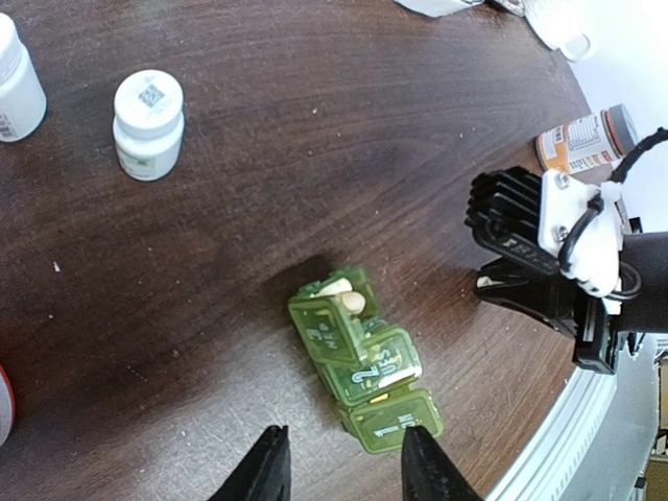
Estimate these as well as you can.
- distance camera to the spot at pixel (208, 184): 16 centimetres
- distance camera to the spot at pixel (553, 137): 31 centimetres
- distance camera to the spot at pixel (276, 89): 18 centimetres
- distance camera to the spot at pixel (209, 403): 15 centimetres
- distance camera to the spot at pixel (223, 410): 15 centimetres
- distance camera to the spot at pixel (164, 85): 11 centimetres
